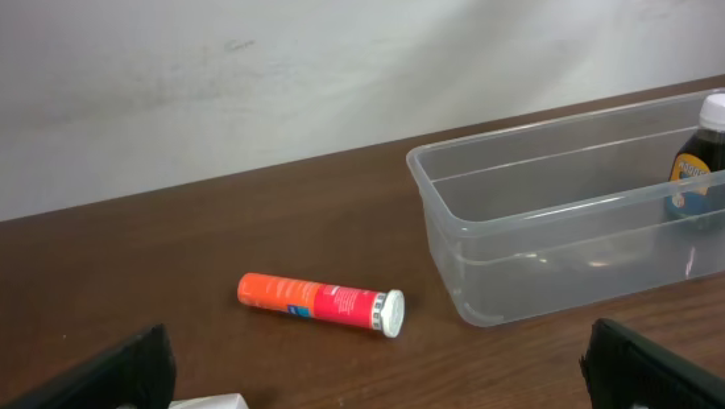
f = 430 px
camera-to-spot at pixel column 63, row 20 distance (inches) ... 20.3
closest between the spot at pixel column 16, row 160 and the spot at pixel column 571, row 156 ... spot at pixel column 571, row 156
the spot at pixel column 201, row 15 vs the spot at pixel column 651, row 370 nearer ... spot at pixel column 651, row 370
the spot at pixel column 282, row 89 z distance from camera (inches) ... 23.3
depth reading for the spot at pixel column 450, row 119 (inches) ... 25.7
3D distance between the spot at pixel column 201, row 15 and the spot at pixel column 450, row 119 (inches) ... 14.6
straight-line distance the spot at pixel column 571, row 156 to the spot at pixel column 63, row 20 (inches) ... 23.1
